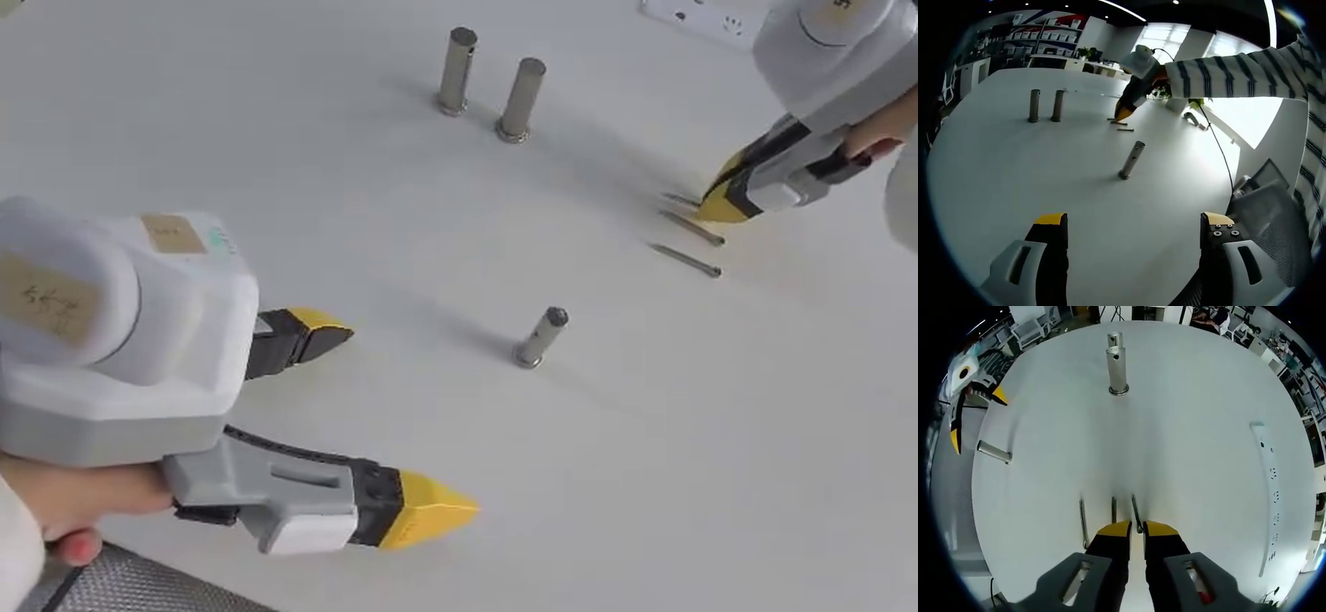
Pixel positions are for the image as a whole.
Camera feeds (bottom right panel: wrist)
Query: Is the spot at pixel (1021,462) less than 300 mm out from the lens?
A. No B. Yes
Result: B
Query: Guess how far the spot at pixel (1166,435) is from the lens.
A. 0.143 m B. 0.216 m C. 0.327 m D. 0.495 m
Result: A
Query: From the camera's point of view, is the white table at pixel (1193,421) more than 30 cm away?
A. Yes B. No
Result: B
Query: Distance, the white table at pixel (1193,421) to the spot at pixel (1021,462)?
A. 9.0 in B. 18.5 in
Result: A
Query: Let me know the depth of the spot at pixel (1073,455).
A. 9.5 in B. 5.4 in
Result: B
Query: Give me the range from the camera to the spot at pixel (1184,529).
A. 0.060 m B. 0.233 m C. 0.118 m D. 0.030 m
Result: C
